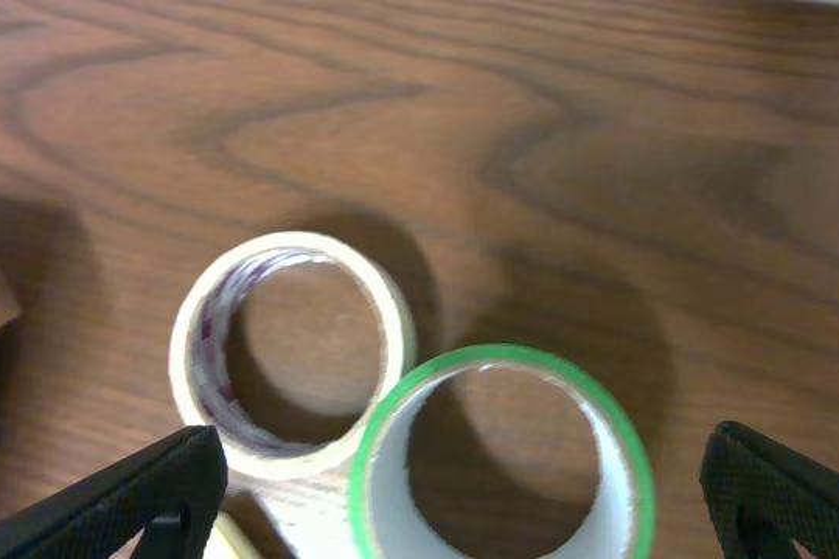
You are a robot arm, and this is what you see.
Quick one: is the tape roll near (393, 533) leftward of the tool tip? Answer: yes
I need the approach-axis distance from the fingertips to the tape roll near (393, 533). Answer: Around 4.5 cm to go.
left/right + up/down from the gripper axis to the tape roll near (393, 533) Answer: It's 2.2 cm to the left and 7.7 cm down.
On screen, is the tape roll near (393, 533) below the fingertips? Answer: Yes.
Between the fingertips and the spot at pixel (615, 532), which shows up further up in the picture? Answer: In the picture, the fingertips appear further up.
